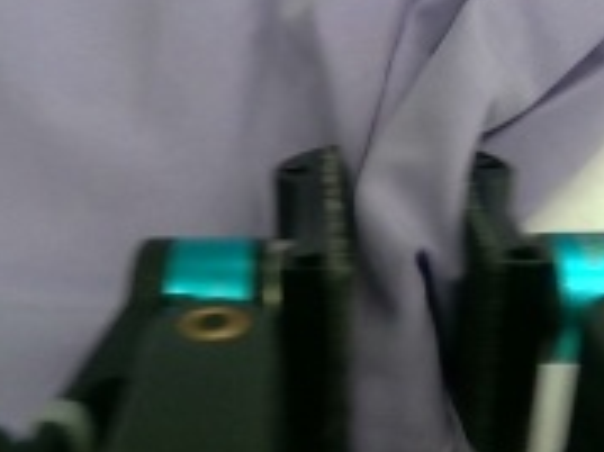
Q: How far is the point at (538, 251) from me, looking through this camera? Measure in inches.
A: Roughly 3.0 inches.
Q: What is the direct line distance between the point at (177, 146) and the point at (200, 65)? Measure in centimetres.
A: Roughly 1.5 centimetres.
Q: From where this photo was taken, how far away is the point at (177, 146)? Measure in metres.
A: 0.112 metres from the camera.
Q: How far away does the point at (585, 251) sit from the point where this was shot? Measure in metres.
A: The point at (585, 251) sits about 0.076 metres away.
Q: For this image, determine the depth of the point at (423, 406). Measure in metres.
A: The point at (423, 406) sits about 0.088 metres away.
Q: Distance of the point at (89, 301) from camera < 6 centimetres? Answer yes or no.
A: No.
